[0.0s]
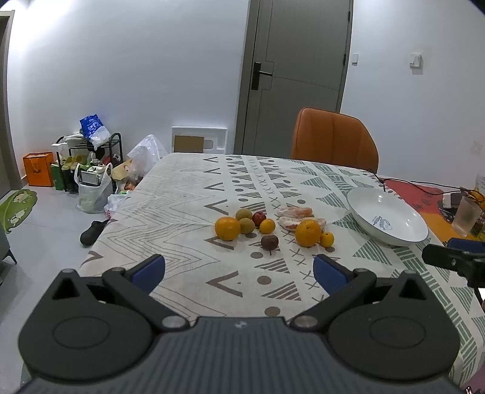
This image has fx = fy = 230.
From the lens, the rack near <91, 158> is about 155.9 cm away.
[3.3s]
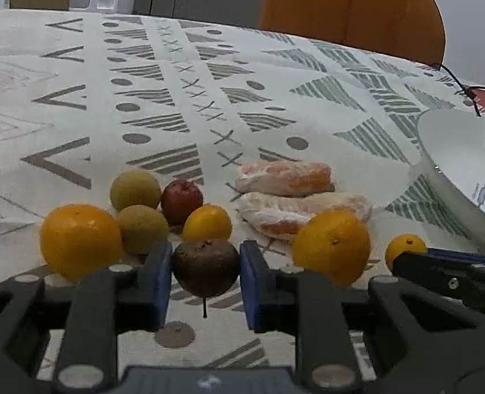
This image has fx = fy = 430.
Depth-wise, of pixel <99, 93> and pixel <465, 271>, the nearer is pixel <465, 271>.
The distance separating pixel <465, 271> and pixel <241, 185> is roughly 14.4 cm.
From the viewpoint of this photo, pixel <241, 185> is 26.8 cm away.
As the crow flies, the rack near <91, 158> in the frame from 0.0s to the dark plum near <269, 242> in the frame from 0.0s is 183.7 cm.
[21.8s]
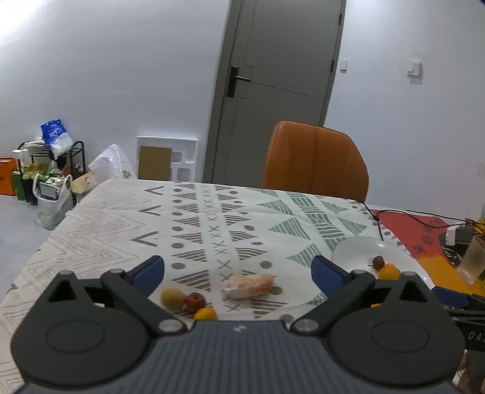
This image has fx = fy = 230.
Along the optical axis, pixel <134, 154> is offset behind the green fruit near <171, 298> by 136.9 cm.
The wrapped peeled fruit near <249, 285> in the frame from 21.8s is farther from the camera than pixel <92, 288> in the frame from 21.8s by 18.6 cm.
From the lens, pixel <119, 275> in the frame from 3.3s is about 10.1 cm away.
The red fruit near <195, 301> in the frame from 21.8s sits 22.9 cm from the camera.
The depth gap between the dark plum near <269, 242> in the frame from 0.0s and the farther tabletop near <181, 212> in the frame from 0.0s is 5.9 cm.
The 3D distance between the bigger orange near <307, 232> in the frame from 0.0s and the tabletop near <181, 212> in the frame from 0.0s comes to 21.1 cm.
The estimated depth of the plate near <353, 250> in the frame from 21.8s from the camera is 35.0 cm.
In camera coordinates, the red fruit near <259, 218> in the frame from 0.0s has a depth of 37.2 cm.
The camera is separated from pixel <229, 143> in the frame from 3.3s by 29.6 cm.
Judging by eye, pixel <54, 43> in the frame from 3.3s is 37.1 cm from the camera.
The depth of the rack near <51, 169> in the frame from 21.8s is 129.5 cm.
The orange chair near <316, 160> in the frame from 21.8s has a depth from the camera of 85.0 cm.
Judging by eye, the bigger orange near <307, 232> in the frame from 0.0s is 32.8 cm from the camera.
